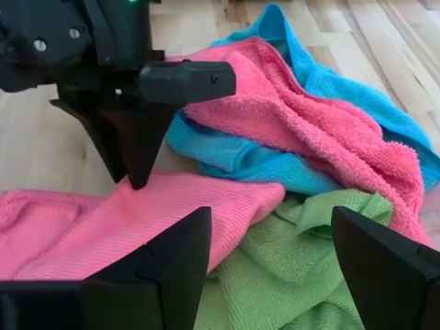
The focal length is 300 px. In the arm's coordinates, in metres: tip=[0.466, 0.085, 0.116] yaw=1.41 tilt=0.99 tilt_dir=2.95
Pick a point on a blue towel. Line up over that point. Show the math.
Blue towel: pixel (324, 87)
Going straight down, the gripper lands at: (260, 280)
Gap right in the picture ~ 0.071 m
Gap up in the picture ~ 0.192 m
Picture right, in the arm's axes = (cos(yaw), sin(yaw)) = (cos(1.41), sin(1.41)) = (0.160, 0.987)
Picture up, in the arm's axes = (-sin(yaw), cos(yaw)) = (-0.987, 0.160)
Move = gap right * picture right + gap up * picture up = 0.071 * (0.160, 0.987) + 0.192 * (-0.987, 0.160) = (-0.178, 0.101) m
New position = tip + move = (0.466, 0.085) + (-0.178, 0.101) = (0.288, 0.186) m
Length of the move = sqrt((-0.178)**2 + 0.101**2) = 0.205 m
Lined up before moving (within 0.02 m)? 0.205 >= 0.02, so no
